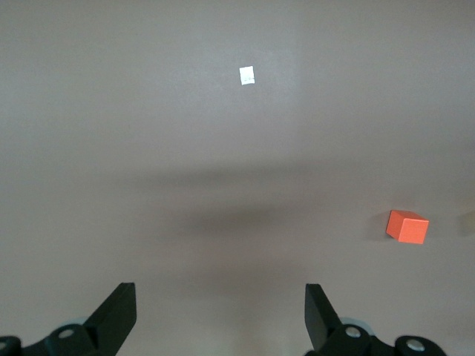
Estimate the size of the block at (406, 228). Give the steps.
True size ≈ 6.3 cm
Edge pixels: (403, 242), (411, 211)
Size in pixels = sqrt((411 - 403)^2 + (242 - 211)^2) = 32 px
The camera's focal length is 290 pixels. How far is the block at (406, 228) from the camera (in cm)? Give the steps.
Distance from the camera = focal length * true size / size in pixels = 290 * 6.3 / 32 = 57.1 cm
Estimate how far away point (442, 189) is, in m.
0.577
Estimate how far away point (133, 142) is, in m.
0.541
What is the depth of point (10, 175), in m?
0.549
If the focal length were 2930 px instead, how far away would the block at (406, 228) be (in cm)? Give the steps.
Distance from the camera = focal length * true size / size in pixels = 2930 * 6.3 / 32 = 576.8 cm
